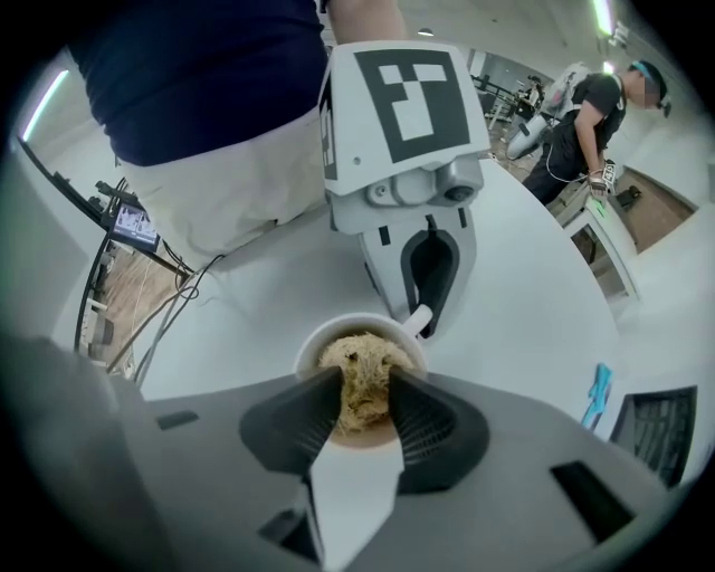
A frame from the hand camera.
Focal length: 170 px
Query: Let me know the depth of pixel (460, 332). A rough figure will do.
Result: 18 centimetres
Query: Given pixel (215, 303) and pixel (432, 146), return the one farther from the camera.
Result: pixel (215, 303)
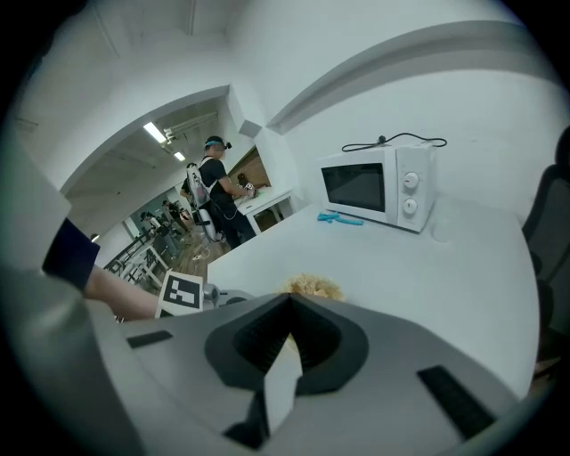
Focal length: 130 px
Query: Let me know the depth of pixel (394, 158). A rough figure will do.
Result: 27 centimetres
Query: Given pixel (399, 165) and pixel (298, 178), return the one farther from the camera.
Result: pixel (298, 178)
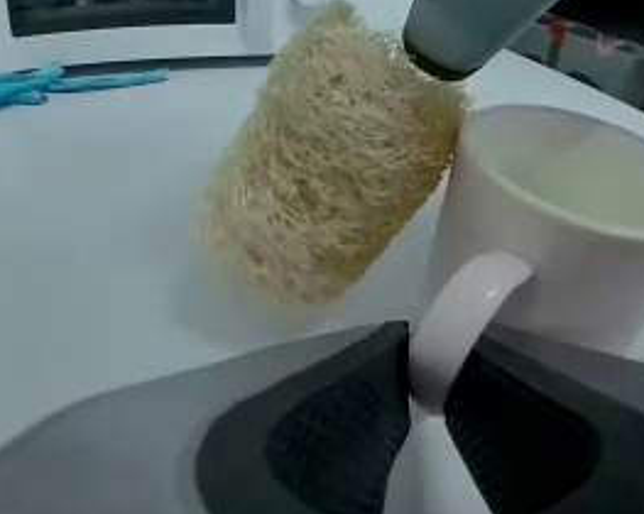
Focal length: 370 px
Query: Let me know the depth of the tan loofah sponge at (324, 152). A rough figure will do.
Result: 10 centimetres
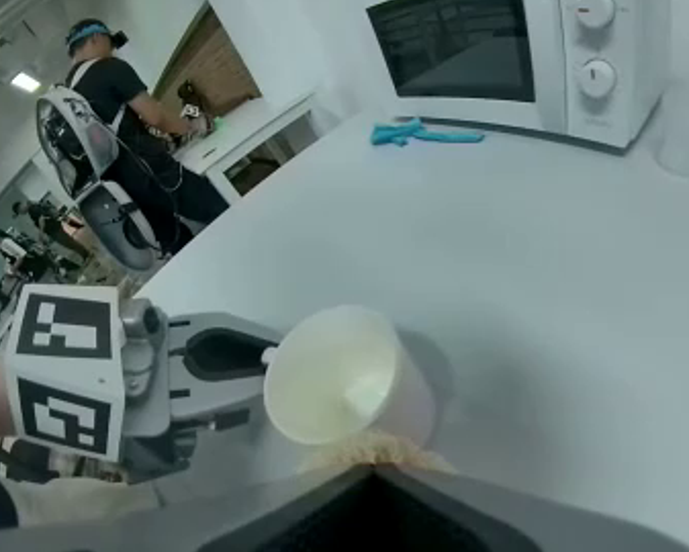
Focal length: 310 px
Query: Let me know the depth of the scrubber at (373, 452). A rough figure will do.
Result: 11 centimetres
